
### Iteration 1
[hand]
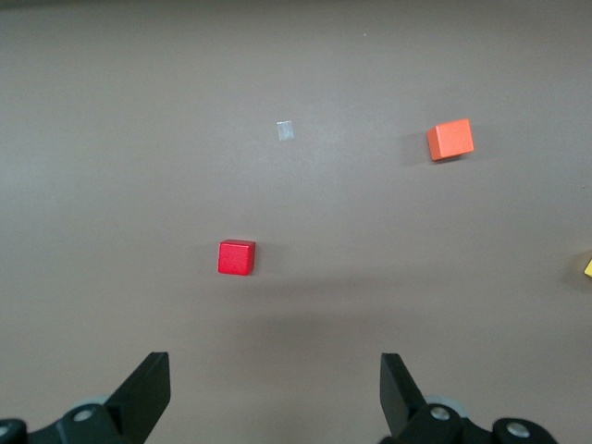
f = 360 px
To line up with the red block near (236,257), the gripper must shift left.

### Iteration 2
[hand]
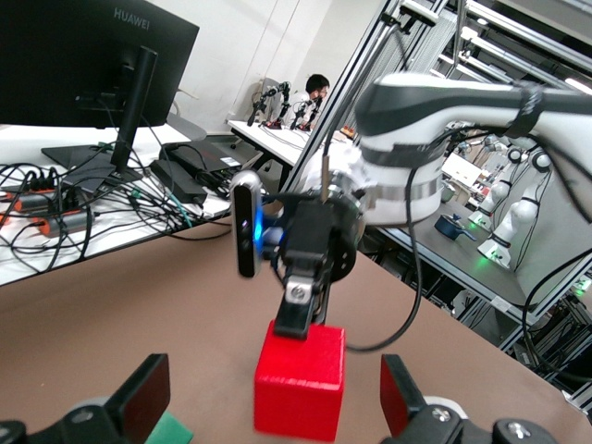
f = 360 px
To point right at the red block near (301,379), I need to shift 0.01 meters right and 0.06 meters down.
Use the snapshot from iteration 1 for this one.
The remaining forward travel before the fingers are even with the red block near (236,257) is 0.40 meters.
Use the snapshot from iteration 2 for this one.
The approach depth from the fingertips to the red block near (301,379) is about 0.10 meters.
